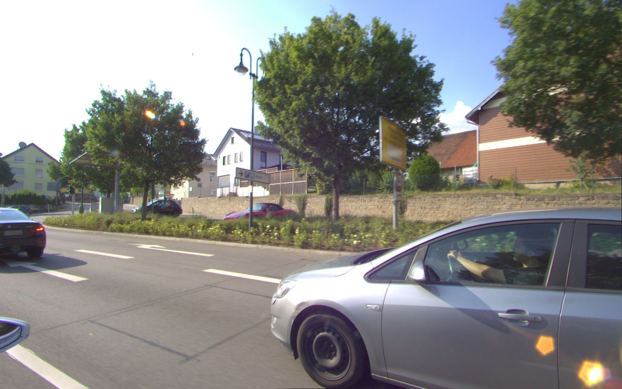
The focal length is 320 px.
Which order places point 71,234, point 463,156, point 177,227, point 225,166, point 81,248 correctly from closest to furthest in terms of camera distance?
1. point 81,248
2. point 177,227
3. point 71,234
4. point 463,156
5. point 225,166

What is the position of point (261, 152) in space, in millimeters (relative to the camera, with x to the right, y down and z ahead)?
(-7067, -6521, 45239)

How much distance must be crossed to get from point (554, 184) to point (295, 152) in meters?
14.7

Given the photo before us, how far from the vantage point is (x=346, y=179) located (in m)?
25.8

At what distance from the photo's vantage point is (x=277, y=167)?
42.1 m

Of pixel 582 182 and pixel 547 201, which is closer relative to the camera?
pixel 547 201

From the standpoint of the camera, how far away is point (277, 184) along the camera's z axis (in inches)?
1367

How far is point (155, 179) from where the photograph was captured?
18.6 metres

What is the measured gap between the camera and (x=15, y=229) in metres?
7.71

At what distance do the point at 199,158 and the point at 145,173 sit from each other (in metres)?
3.07

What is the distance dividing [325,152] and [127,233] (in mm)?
10220

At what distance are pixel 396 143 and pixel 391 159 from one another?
0.71 metres

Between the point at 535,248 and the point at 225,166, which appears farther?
the point at 225,166

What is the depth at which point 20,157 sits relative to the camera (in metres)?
64.4

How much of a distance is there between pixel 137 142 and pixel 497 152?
2071 cm

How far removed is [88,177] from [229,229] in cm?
1926

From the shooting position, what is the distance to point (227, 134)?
4836 centimetres

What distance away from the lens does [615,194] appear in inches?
522

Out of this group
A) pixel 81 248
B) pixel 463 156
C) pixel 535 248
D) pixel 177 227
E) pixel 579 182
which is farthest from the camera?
pixel 463 156

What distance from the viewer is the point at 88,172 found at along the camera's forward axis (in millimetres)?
25001

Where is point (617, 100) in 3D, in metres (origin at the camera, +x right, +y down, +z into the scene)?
(7.03, -2.19, 7.30)

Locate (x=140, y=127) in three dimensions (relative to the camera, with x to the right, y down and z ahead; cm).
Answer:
(-854, -347, 1587)

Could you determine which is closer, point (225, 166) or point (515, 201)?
point (515, 201)
